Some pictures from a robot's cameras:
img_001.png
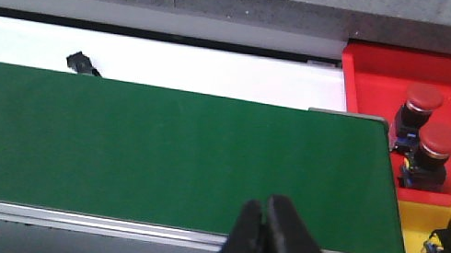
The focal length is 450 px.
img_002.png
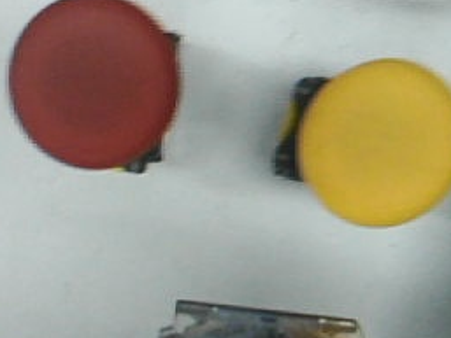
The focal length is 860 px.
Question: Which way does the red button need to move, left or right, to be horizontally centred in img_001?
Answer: left

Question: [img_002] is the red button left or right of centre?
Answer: left

